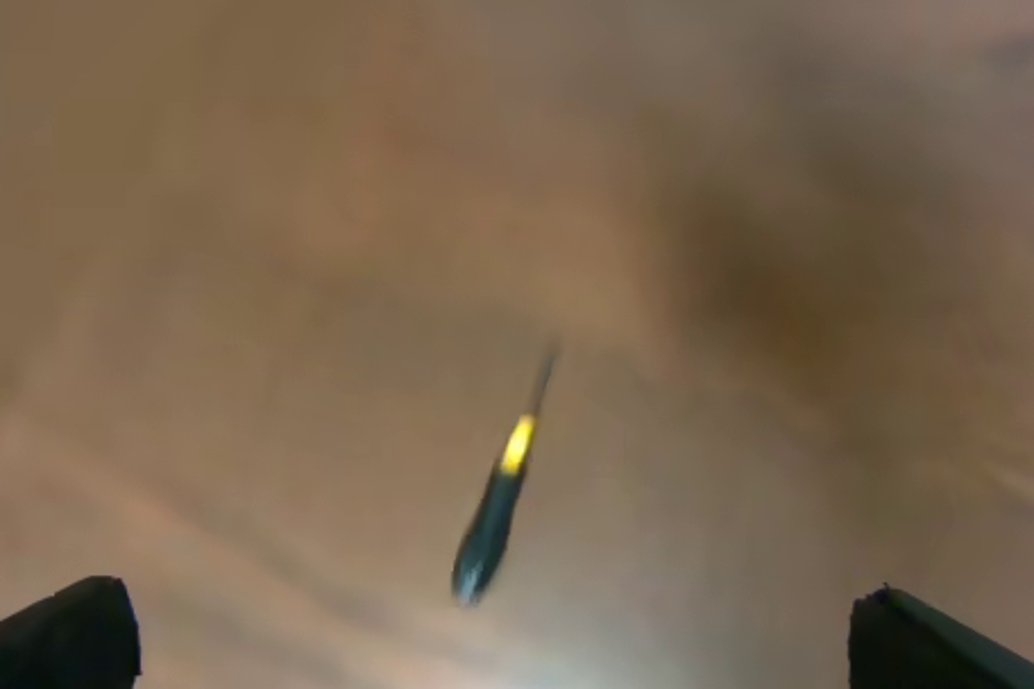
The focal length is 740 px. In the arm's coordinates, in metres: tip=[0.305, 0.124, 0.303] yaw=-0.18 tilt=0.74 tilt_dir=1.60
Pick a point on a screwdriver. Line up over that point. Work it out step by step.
Screwdriver: pixel (486, 536)
Going straight down, the gripper lands at: (600, 576)
Gap right in the image ≈ -0.062 m
Gap up in the image ≈ 0.021 m
Image right, in the arm's axes = (cos(yaw), sin(yaw)) = (cos(-0.18), sin(-0.18)) = (0.984, -0.179)
Image up, in the arm's axes = (-sin(yaw), cos(yaw)) = (0.179, 0.984)
Move = gap right × image right + gap up × image up = -0.062 × (0.984, -0.179) + 0.021 × (0.179, 0.984) = (-0.057, 0.032) m
Goal = tip + move = (0.305, 0.124) + (-0.057, 0.032) = (0.248, 0.156) m
Distance to move = √((-0.057)² + 0.032²) = 0.065 m
Lined up to begin with (within 0.02 m)? 0.065 ≥ 0.02, so no
